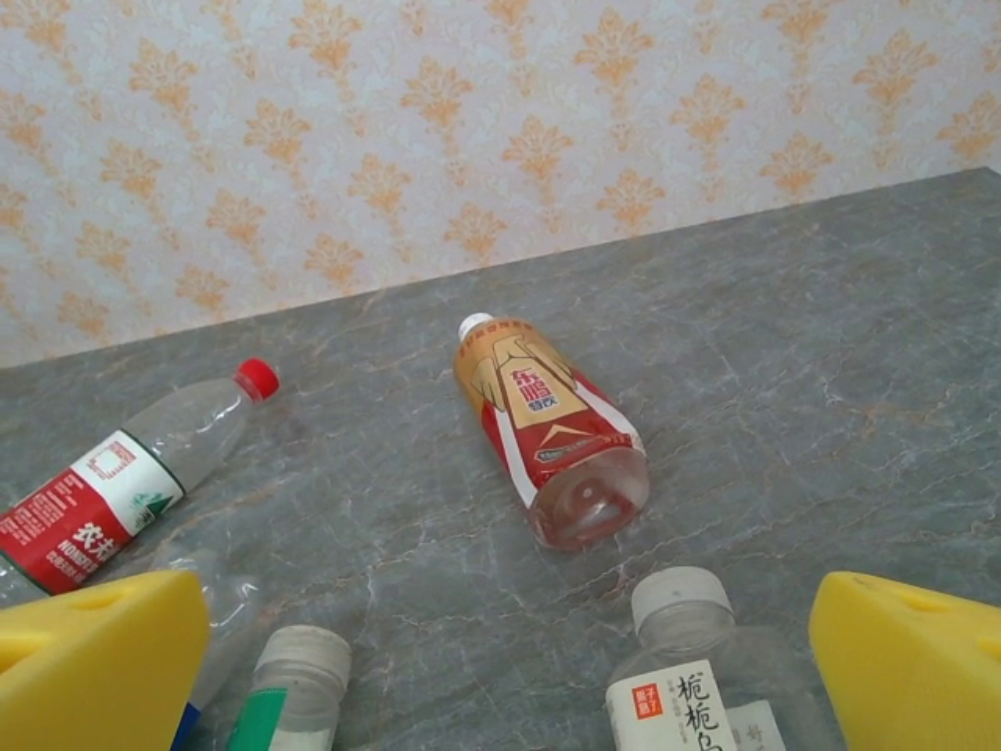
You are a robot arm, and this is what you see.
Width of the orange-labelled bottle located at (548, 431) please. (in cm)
6.5 centimeters
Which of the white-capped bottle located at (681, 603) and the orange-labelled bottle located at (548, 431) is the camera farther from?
the orange-labelled bottle
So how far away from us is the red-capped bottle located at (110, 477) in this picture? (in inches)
14.8 inches
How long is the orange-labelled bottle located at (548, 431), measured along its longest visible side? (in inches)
5.7 inches
